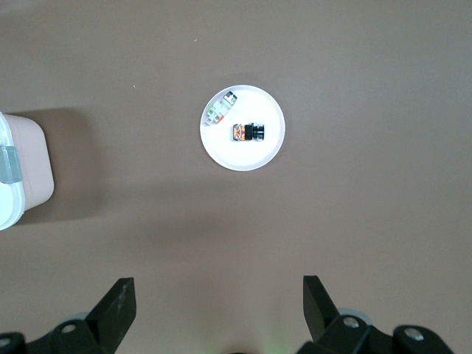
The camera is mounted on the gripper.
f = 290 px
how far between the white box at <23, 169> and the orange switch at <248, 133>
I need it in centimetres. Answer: about 44.8 cm
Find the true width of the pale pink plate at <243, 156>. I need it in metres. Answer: about 0.185 m
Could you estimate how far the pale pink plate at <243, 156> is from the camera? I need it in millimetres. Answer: about 643 mm
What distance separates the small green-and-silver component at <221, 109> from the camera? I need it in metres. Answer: about 0.598 m
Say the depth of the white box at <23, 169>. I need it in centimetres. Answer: about 54.1 cm
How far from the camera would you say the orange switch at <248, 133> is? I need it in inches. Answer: about 24.3 in
